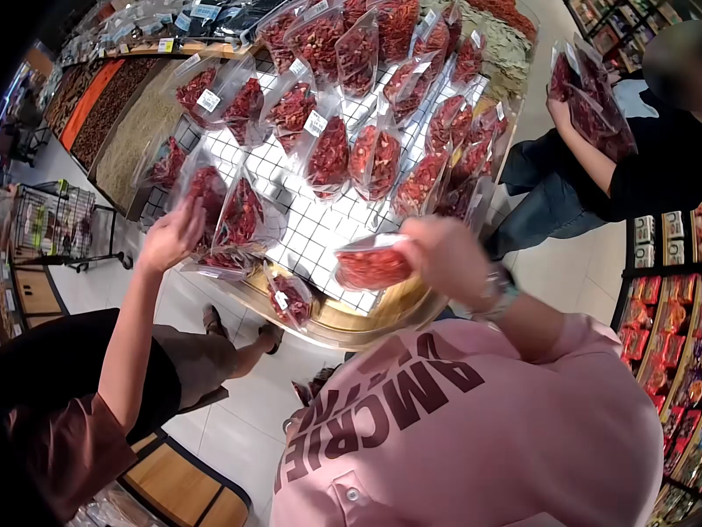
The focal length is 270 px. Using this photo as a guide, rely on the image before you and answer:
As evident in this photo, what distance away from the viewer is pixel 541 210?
75.8 cm

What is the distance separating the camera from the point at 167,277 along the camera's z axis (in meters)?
1.316

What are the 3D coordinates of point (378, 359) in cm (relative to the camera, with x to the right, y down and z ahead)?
(3.8, 14.2, 38.2)

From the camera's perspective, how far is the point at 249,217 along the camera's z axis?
17.70 inches

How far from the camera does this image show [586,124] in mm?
334

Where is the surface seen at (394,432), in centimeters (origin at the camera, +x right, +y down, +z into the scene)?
(3.3, 14.2, 19.3)

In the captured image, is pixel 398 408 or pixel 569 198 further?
pixel 569 198

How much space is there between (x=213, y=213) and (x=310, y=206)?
8.58 inches

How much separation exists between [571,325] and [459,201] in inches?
13.26

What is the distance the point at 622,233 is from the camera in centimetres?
126.6

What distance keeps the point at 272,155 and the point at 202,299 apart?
3.635ft

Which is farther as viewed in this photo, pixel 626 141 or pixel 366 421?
pixel 626 141

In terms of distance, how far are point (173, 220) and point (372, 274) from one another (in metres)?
0.315

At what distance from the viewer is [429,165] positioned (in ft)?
1.370

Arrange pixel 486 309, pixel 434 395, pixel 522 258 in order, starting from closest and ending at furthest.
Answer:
pixel 434 395
pixel 486 309
pixel 522 258

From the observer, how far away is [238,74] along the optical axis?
513 mm

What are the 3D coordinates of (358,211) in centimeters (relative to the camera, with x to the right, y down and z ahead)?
(1.5, -10.6, 54.4)

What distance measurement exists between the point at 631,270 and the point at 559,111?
1846mm

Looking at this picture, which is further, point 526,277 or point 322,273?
point 526,277

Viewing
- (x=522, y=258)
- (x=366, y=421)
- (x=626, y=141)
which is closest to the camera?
(x=366, y=421)

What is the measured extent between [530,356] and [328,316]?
0.487 metres

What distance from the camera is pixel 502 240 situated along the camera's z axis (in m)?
1.119

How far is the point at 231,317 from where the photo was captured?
4.431ft
